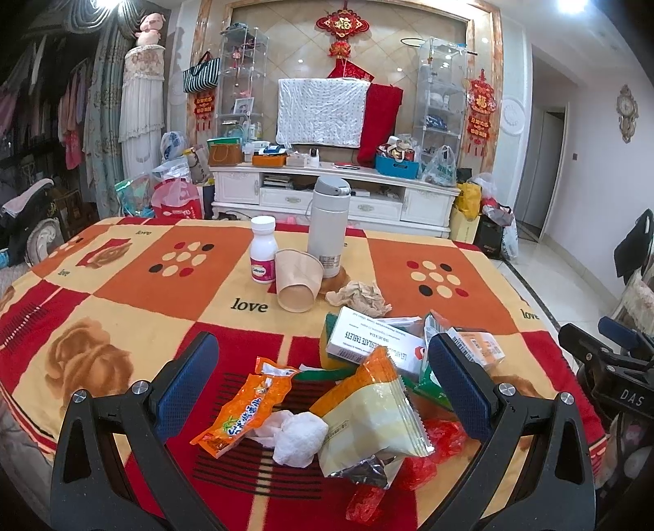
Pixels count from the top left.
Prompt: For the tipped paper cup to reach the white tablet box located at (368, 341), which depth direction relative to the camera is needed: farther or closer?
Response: closer

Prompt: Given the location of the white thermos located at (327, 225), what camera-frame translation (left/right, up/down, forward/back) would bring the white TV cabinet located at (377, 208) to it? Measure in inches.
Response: 15.2 inches left, 14.5 inches down, 54.7 inches back

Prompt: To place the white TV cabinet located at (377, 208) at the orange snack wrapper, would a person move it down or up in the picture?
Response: down

